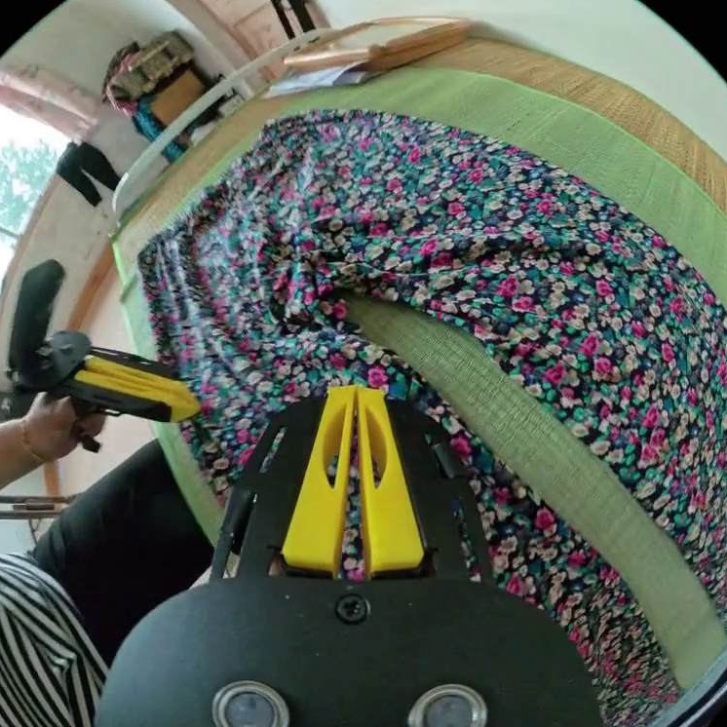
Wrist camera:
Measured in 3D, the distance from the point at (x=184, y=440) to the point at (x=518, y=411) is 0.250 meters.
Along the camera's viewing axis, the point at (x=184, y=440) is 0.195 meters out.
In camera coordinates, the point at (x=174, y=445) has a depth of 0.198 meters.
